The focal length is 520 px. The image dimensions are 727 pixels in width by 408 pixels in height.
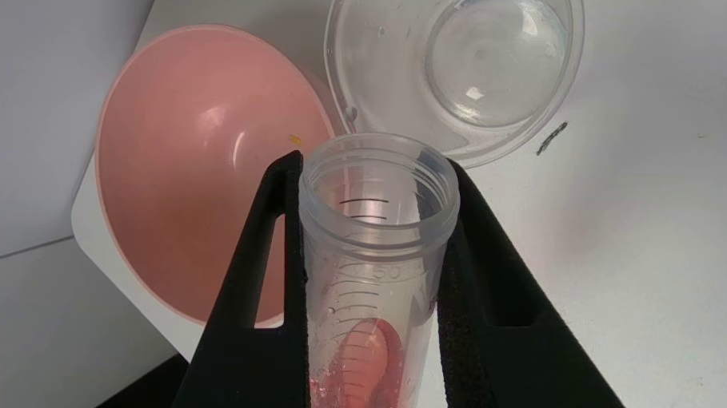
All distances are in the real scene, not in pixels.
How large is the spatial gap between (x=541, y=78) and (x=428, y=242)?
182 mm

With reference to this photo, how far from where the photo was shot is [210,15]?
1.023ft

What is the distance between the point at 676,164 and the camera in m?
0.241

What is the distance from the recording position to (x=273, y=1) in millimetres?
295

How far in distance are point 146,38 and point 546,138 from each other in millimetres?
259

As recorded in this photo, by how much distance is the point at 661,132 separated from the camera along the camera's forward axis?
0.240m

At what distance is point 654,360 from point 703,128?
0.367ft

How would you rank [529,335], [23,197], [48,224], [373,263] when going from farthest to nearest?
[48,224] > [23,197] > [373,263] > [529,335]

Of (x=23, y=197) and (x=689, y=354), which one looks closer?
(x=689, y=354)

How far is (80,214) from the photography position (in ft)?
1.287

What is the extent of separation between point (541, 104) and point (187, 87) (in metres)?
0.185

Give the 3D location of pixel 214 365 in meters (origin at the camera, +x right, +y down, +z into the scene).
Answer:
(-0.021, 0.022, 0.070)

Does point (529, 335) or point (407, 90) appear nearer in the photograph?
point (529, 335)

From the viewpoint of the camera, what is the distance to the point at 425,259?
101mm

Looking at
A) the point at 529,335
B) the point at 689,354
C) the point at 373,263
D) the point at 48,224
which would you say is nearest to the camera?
the point at 529,335

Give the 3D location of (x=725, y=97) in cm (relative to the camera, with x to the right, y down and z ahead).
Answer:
(15.3, -4.6, 22.9)

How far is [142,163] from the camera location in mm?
290

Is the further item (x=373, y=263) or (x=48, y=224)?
(x=48, y=224)

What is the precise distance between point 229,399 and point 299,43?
258 millimetres

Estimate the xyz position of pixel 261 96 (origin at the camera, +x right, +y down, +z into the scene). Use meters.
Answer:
(-0.059, -0.062, 0.292)

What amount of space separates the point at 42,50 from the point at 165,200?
0.112 metres

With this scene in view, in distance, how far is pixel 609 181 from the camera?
0.829 feet

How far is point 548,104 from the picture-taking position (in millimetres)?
251
